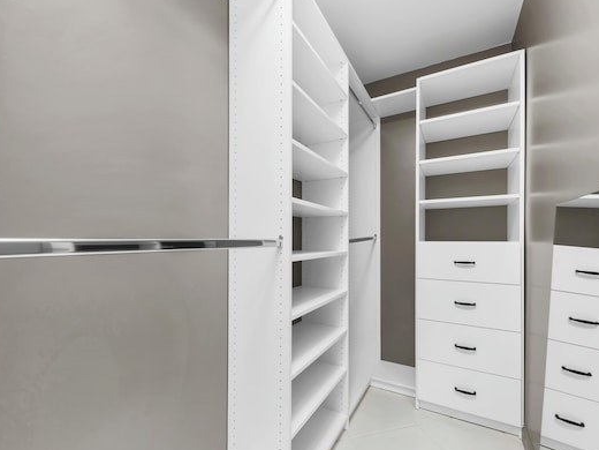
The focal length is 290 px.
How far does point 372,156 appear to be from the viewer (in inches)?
97.8

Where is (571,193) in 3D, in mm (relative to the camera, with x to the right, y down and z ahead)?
(1052, -121, 1114)

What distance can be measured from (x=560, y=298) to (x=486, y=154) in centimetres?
96

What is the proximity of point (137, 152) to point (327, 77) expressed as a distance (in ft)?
3.45

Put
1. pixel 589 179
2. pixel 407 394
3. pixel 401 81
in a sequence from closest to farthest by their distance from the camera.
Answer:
1. pixel 589 179
2. pixel 407 394
3. pixel 401 81

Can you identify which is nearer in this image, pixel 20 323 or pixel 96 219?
pixel 20 323

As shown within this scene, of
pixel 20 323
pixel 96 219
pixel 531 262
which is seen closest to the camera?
pixel 20 323

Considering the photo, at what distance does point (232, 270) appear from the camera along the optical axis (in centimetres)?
124

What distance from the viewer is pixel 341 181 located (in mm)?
1759

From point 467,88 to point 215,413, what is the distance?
2486 mm

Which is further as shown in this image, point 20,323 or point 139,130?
point 139,130

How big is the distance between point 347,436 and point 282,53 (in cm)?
197

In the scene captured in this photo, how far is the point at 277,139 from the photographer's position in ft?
3.82

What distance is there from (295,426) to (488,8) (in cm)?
252

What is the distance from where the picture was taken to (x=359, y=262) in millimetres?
2292

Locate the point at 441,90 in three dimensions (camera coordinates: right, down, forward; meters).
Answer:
(1.02, -0.96, 2.10)

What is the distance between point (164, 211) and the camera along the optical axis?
3.30 feet

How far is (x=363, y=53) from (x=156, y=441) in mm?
2592

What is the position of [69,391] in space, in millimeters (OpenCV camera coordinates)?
(-596, 433, 746)

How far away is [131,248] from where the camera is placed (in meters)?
0.65

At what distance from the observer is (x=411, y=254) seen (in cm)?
238

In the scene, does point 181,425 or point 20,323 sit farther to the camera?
point 181,425

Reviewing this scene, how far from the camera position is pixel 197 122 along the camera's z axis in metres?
1.14
